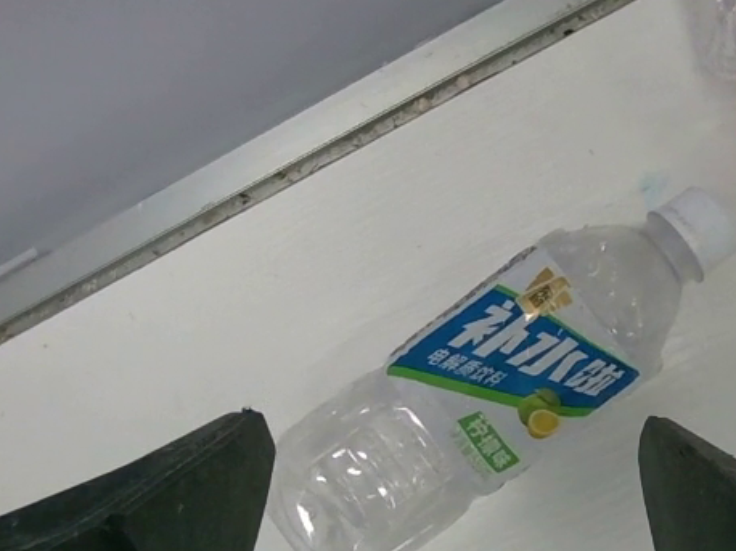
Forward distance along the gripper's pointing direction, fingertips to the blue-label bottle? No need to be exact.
2in
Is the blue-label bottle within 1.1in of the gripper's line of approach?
no
